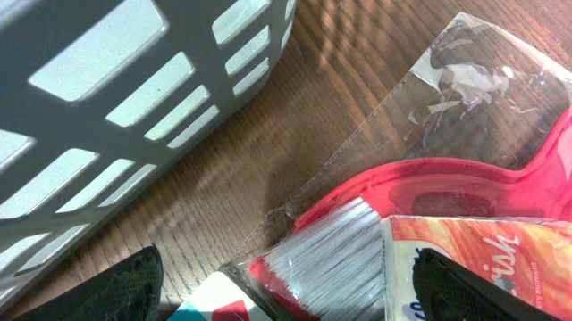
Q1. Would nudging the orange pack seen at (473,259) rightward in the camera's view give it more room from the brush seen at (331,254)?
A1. Yes

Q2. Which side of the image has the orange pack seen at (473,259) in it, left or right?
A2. Right

